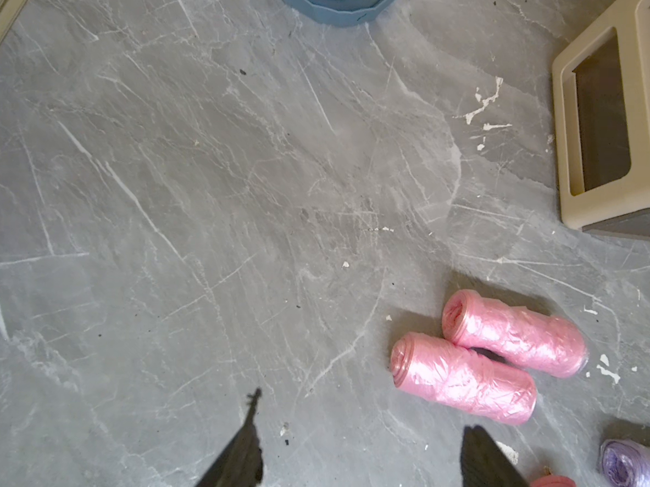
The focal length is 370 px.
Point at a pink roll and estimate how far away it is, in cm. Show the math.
Position in the image: (439, 370)
Endpoints: (391, 355), (535, 403)
Apparent size = sqrt((535 - 391)^2 + (403 - 355)^2) = 152 px
True size ≈ 10.4 cm
Depth = focal length * true size / apparent size = 370 * 10.4 / 152 = 25.3 cm
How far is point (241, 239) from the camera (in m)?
0.27
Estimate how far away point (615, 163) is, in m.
0.28
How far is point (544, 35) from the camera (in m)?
0.37
